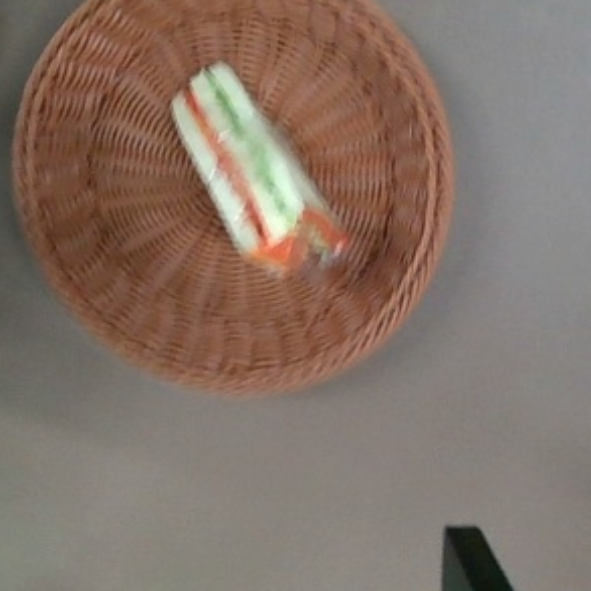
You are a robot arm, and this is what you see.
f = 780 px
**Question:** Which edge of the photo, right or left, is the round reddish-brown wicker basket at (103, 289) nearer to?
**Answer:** Left

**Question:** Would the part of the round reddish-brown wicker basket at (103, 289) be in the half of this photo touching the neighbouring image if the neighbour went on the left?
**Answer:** Yes

